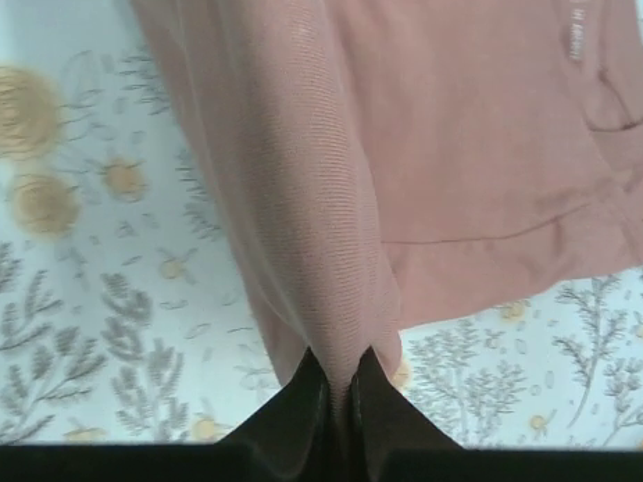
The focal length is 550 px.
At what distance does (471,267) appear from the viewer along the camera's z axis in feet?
1.000

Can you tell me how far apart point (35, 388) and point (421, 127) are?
23.5 centimetres

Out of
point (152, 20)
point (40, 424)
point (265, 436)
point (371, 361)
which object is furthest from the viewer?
point (40, 424)

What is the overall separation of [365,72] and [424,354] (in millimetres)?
156

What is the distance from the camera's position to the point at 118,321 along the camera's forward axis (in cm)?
27.4

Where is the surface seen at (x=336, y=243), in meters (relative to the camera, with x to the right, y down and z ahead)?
(0.004, 0.001, 0.129)

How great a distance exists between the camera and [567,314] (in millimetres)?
321

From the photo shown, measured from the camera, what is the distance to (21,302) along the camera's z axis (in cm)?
26.5

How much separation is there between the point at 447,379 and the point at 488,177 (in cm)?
11.9

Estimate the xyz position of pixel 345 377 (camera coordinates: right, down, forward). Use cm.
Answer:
(0.5, 2.8, 11.1)

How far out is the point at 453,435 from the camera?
1.044 ft

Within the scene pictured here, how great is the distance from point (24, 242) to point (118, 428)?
4.10 inches

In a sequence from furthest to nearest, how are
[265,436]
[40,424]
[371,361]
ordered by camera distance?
[40,424] > [371,361] > [265,436]

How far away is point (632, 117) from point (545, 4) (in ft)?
0.272

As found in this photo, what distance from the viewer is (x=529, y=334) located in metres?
0.318

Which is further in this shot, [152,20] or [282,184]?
[152,20]

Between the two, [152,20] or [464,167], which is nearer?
[152,20]

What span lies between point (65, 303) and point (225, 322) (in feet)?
0.253

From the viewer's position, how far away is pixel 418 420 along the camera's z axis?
87 millimetres

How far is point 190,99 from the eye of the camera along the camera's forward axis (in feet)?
0.832

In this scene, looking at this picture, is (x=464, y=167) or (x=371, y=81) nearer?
(x=371, y=81)

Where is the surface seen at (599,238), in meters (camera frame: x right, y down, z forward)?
(0.166, -0.002, 0.317)

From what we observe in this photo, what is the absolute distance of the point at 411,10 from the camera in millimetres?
277
